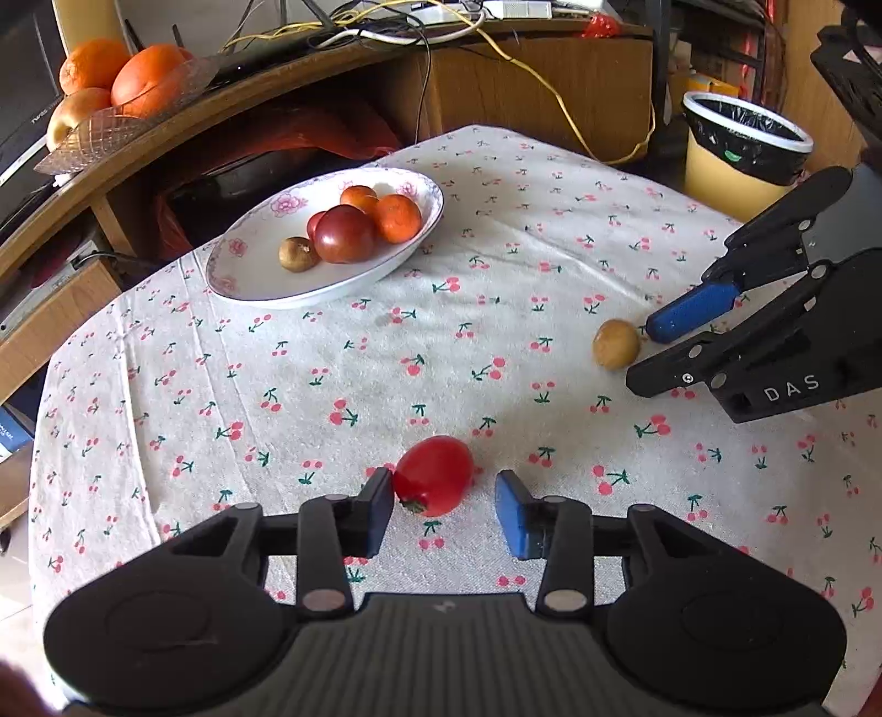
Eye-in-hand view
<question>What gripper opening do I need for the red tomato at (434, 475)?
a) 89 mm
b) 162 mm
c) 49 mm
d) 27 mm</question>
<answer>d</answer>
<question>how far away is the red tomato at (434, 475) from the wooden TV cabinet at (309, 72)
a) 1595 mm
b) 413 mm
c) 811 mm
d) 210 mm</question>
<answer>b</answer>
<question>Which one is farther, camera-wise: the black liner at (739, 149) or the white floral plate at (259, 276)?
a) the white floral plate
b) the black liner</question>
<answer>b</answer>
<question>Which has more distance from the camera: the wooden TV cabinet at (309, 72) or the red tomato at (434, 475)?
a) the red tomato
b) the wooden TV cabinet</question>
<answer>b</answer>
